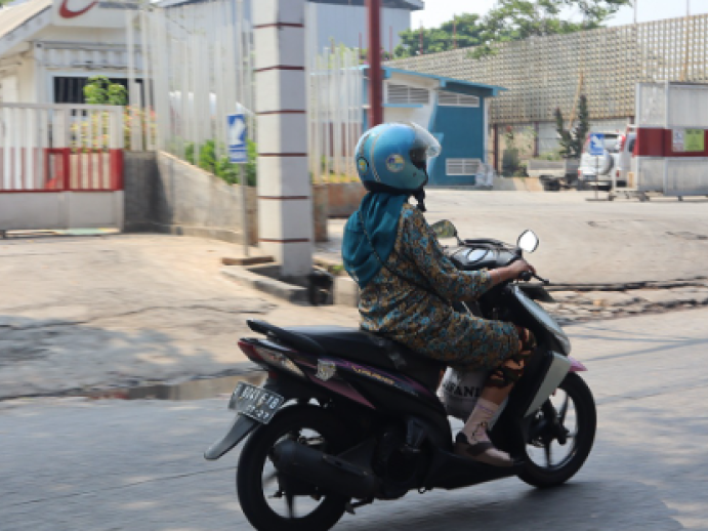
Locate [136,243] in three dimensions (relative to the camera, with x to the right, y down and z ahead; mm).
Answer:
(-2701, -274, 12987)

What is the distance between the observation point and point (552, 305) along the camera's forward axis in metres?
11.2

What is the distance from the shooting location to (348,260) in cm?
446

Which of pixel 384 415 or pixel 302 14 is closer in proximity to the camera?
pixel 384 415

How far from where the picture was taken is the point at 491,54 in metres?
38.3

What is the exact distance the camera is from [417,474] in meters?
4.33

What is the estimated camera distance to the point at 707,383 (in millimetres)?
7443

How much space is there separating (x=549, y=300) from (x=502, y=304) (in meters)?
0.25

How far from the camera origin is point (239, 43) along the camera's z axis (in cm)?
1320

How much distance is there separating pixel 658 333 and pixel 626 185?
20.0 m

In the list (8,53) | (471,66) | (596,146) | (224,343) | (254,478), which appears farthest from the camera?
(471,66)

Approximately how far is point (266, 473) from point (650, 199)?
22048 mm

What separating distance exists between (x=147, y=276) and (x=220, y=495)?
6291 mm

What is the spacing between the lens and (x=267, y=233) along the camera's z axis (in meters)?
11.5

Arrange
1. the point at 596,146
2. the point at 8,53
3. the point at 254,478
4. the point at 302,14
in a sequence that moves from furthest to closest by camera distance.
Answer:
the point at 596,146
the point at 8,53
the point at 302,14
the point at 254,478

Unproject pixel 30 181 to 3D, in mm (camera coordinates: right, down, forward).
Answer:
(-4404, -1136, 14201)

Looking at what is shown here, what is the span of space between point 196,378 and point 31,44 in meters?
12.9

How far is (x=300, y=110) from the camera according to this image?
37.2 ft

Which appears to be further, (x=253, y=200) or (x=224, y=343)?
(x=253, y=200)

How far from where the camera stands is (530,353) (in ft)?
15.1

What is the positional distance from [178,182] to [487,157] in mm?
23772

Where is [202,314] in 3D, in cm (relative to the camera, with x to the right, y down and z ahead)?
(-140, 45, 963)

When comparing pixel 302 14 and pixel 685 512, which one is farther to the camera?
pixel 302 14
